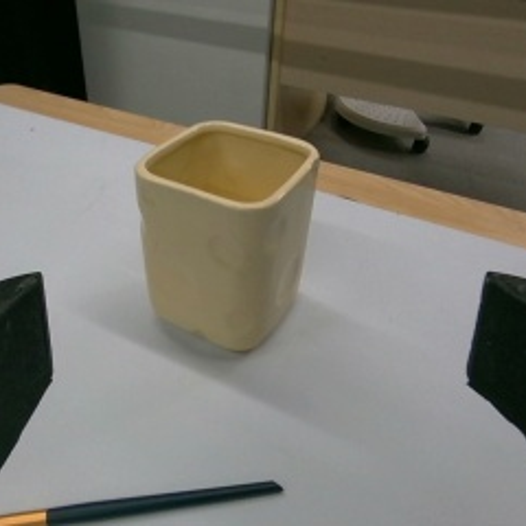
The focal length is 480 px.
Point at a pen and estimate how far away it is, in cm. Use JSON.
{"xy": [141, 505], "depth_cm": 21.4}
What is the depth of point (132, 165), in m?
0.473
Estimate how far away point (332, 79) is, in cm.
139.4
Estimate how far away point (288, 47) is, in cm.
140.2
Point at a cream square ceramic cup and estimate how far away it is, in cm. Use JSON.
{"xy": [229, 178], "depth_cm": 30.1}
